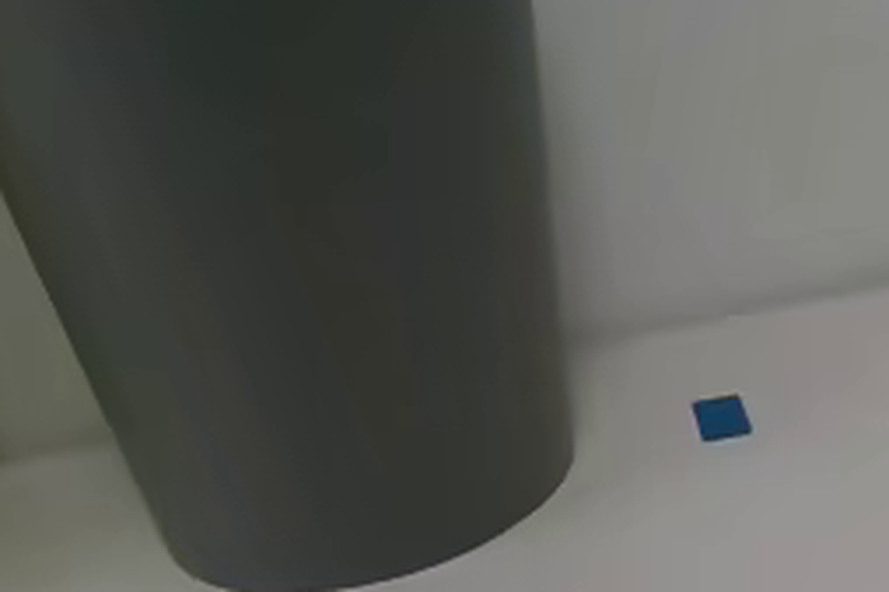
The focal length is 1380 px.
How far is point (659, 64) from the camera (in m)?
0.57
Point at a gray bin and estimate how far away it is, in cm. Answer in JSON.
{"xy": [288, 183], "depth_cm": 38.8}
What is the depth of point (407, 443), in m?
0.43
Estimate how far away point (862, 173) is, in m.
0.60
